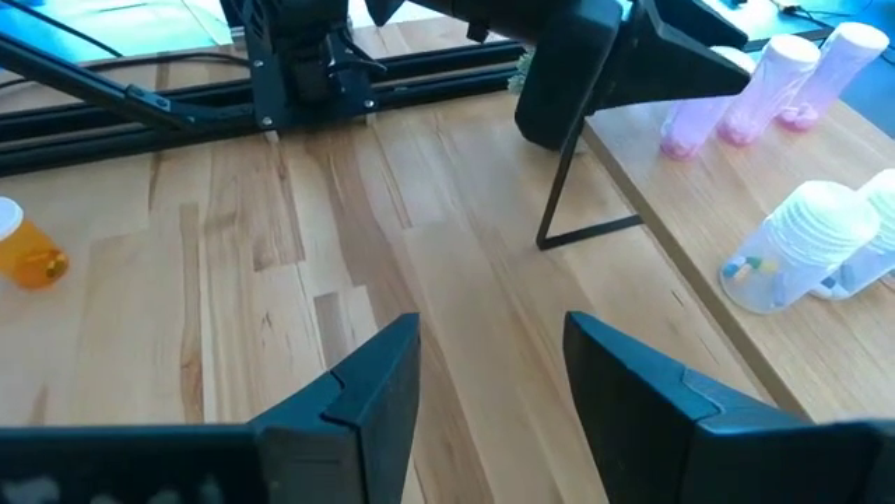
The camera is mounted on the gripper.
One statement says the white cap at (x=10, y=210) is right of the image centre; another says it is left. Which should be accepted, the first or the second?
the second
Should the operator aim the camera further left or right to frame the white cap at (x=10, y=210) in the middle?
left
